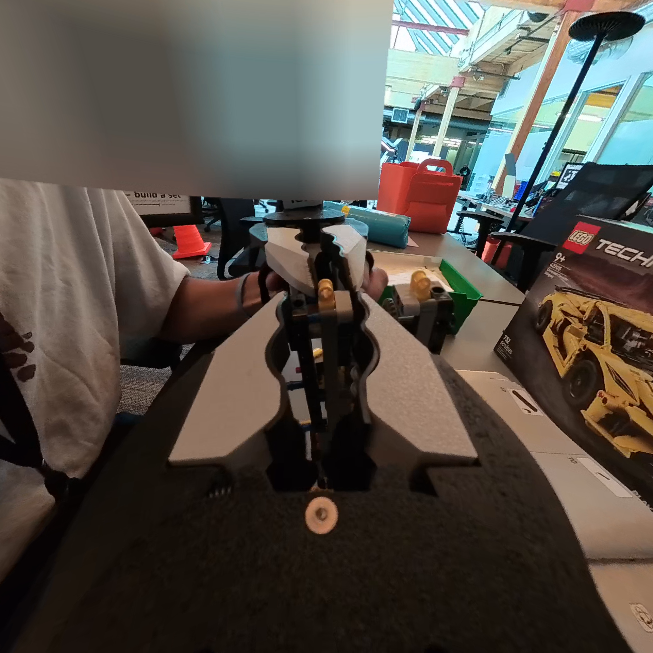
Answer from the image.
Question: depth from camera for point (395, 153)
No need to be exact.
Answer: 349 cm

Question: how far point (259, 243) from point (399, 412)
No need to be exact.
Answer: 16 cm

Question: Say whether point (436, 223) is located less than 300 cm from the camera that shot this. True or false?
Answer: true

